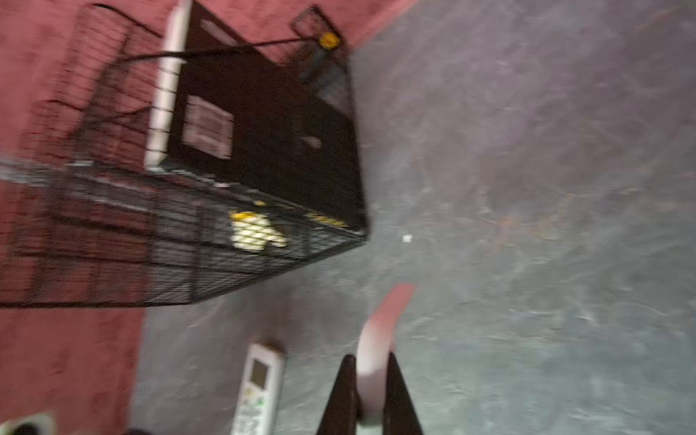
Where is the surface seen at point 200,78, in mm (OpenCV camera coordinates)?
(-107, -95, 217)

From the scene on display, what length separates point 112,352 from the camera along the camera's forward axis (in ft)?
2.222

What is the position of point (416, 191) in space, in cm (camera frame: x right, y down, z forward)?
(7.3, -2.6, 30.9)

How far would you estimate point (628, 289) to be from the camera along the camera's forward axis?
0.189 meters

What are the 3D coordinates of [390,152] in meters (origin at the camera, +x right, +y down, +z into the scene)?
(0.050, -0.072, 0.343)

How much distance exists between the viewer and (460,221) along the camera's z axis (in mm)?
273

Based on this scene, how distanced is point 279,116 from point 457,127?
17.6cm

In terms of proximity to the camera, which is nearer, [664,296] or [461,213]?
[664,296]

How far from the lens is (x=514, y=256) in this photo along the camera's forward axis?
0.238 meters

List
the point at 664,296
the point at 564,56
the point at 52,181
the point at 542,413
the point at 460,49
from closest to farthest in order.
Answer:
the point at 664,296
the point at 542,413
the point at 564,56
the point at 460,49
the point at 52,181

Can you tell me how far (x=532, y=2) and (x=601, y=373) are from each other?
11.96 inches

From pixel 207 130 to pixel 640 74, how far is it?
321 mm

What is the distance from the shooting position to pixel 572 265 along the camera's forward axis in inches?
8.33

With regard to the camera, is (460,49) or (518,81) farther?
(460,49)

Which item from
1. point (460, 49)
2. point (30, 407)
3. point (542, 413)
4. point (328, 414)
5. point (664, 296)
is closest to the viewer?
point (328, 414)

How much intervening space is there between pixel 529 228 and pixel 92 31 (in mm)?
565

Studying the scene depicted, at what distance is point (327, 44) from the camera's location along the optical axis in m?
0.423

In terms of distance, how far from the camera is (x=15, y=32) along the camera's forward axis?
0.396m

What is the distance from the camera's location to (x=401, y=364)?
282mm

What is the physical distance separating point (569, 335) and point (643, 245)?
75mm

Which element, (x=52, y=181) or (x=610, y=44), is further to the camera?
(x=52, y=181)

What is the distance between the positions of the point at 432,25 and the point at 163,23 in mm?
353

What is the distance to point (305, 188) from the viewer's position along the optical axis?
0.273m
